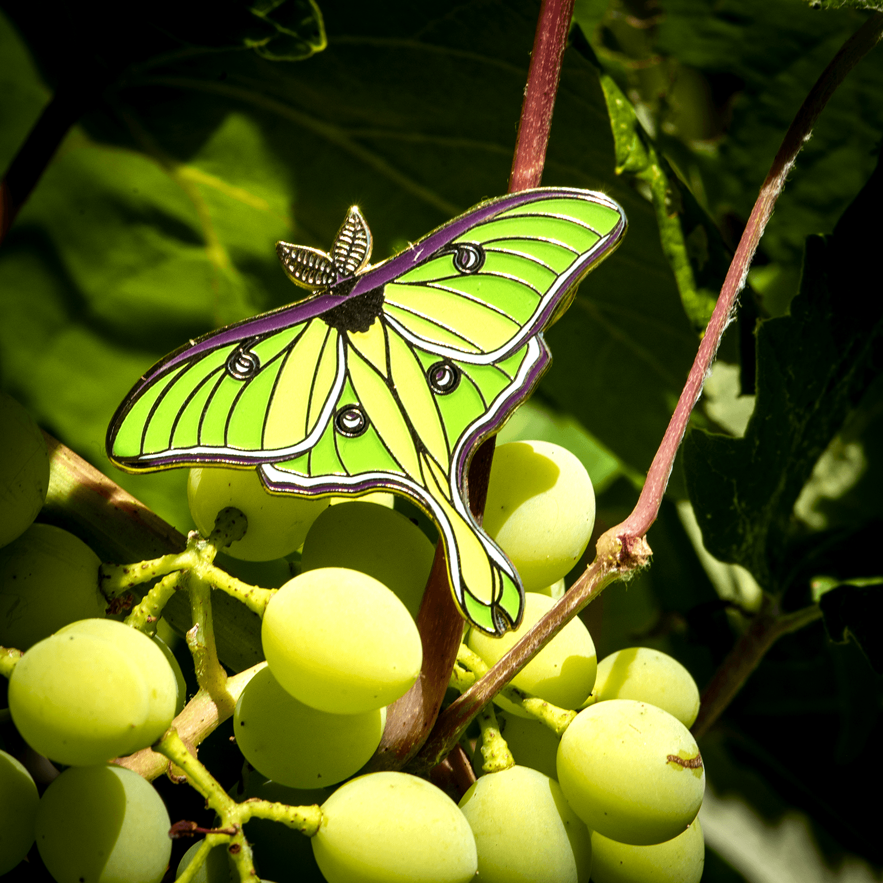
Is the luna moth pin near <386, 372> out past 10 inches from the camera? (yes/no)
no
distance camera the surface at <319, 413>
5.4 inches
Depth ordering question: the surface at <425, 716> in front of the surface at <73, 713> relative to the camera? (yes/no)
no
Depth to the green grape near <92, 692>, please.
4.7 inches
